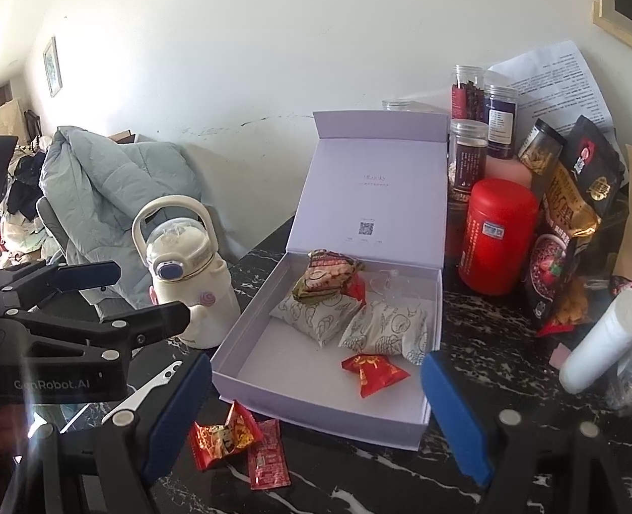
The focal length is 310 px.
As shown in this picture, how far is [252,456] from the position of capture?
257mm

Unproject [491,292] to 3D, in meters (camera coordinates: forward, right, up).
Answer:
(0.405, 0.260, -0.051)

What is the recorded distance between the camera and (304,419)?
0.278 m

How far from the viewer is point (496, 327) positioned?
1.196 feet

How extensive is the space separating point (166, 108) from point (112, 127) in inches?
19.32

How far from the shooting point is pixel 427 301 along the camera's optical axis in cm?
41.5

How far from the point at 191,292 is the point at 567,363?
458 millimetres

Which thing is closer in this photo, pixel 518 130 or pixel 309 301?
pixel 309 301

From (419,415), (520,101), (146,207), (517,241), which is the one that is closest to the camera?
(419,415)

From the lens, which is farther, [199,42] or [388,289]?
[199,42]

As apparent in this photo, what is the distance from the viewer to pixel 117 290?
0.704 meters

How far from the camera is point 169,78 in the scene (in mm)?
795

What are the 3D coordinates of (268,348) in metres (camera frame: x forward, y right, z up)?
(0.379, -0.061, -0.117)

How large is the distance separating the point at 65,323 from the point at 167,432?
76 mm

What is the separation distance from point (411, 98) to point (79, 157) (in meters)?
0.882

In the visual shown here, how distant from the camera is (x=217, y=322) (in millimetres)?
358

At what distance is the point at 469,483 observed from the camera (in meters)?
0.209

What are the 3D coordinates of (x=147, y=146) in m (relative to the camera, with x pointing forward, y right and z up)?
(0.872, -0.558, 0.370)

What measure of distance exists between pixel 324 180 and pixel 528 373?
0.413 m

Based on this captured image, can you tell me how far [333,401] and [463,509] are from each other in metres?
0.184

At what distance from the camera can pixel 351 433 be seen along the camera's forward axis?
10.51 inches

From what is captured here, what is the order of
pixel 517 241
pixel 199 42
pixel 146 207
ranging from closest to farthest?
pixel 146 207
pixel 517 241
pixel 199 42

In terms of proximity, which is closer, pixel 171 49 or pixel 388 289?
pixel 388 289
